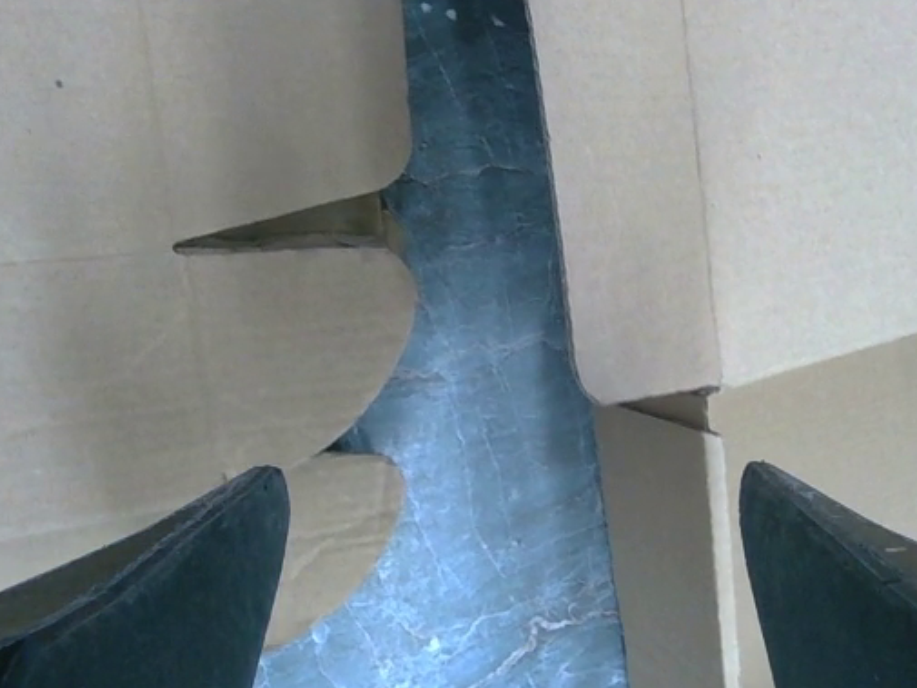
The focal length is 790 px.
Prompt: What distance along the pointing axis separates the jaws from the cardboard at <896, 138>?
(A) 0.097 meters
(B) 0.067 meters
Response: (A)

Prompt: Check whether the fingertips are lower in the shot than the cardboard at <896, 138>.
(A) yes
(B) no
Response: (A)

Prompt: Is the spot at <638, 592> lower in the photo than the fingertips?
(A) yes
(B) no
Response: (A)

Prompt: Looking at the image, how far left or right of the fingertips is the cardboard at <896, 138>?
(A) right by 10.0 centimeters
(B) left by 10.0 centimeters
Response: (A)

